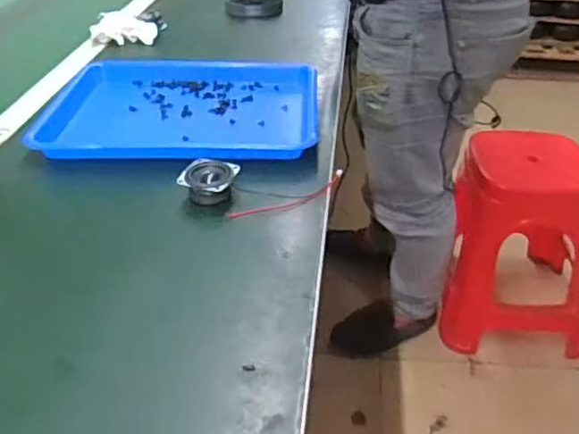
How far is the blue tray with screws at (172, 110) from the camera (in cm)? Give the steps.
Edges: (24, 135), (319, 135)
True span ≈ 40.0 cm
Span in the image = 319 − 24 = 295 px
Focal length ≈ 630 px
Depth = focal length × true span / span in the image = 630 × 40.0 / 295 = 85.4 cm
